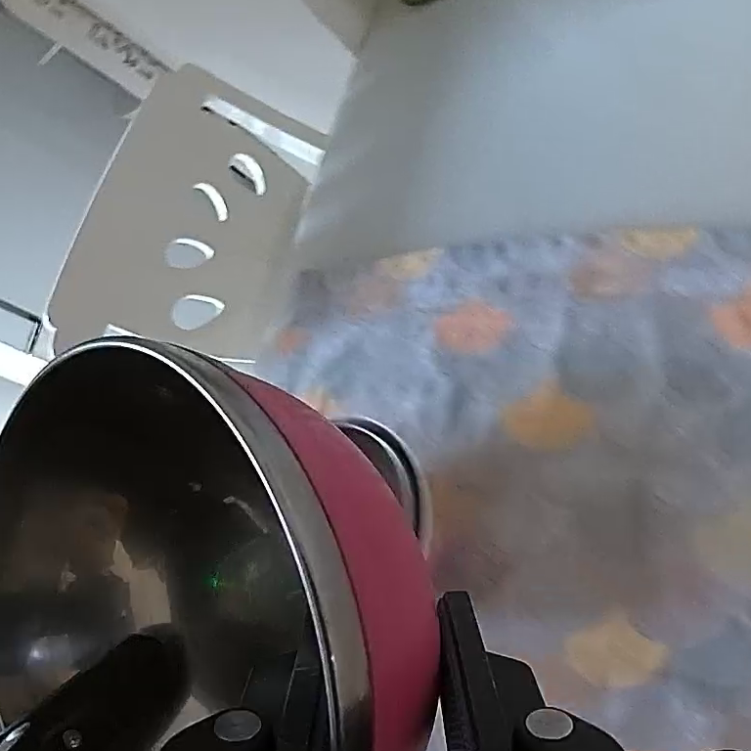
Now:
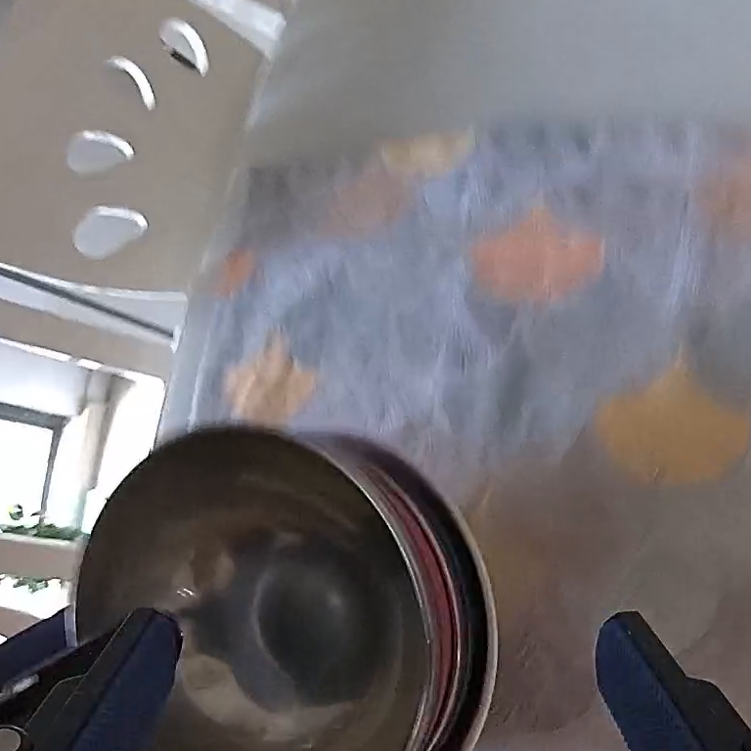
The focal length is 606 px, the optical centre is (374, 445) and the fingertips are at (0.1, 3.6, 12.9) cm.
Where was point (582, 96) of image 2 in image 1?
[516, 217]
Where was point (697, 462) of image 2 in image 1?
[562, 437]
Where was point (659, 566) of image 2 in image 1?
[539, 497]
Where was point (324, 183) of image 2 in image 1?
[348, 280]
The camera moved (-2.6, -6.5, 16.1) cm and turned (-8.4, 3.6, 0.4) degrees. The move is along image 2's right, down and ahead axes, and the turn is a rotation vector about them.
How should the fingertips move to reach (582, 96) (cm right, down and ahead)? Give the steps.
In image 1: (516, 217)
Lens distortion: too large to triangulate
Depth ≈ 23.0 cm
Right of the camera ≈ 9.4 cm
Down from the camera ≈ -15.9 cm
Offset = (right, down, depth) - fingertips = (9.4, -15.9, 23.0) - (0.1, 3.6, 12.9) = (9.3, -19.5, 10.1) cm
Between the fingers? no
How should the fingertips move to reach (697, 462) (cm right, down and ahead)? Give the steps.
In image 1: (562, 437)
Lens distortion: too large to triangulate
Depth ≈ 20.1 cm
Right of the camera ≈ 11.9 cm
Down from the camera ≈ 0.6 cm
Offset = (right, down, depth) - fingertips = (11.9, 0.6, 20.1) - (0.1, 3.6, 12.9) = (11.8, -3.0, 7.2) cm
Between the fingers? no
